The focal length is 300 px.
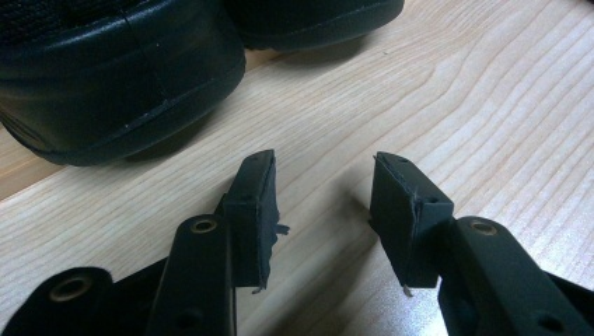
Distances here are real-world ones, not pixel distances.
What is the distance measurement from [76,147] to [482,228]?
4.23 inches

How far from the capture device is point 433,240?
0.072 meters

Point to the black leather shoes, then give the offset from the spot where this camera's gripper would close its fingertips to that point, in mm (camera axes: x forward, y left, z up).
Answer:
(105, 77), offset (-38, 58, 29)

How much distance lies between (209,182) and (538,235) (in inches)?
4.78

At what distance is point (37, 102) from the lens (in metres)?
0.075

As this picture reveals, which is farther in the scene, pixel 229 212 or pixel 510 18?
pixel 510 18

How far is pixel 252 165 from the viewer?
8.5 cm

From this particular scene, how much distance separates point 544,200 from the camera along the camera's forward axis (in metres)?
0.116

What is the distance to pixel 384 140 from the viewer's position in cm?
12.5

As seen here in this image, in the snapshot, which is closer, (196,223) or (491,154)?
(196,223)

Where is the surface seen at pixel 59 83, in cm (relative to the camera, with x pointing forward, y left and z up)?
(7.2, 5.6, 2.0)

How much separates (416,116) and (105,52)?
11.5cm

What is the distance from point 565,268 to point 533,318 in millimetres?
81

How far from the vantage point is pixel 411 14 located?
0.165 m

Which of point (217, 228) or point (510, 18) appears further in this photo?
point (510, 18)

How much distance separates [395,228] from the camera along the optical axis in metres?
0.079

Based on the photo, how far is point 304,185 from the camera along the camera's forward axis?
4.47 inches

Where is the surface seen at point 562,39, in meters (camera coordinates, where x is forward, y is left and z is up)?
(0.162, -0.143, 0.069)

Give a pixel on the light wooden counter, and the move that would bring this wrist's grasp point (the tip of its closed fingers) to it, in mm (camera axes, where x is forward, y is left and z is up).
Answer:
(491, 105), offset (25, -78, 35)
